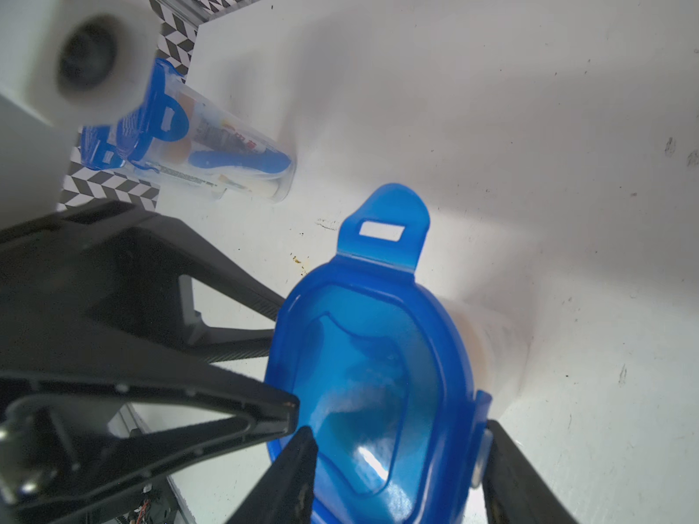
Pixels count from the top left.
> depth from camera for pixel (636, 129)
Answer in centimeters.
16.4cm
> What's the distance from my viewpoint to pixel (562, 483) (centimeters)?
15.7cm
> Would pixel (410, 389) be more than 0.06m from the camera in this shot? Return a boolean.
true
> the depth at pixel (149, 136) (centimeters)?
26.5cm
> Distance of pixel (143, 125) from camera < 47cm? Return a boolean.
true
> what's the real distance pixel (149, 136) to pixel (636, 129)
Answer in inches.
13.9in
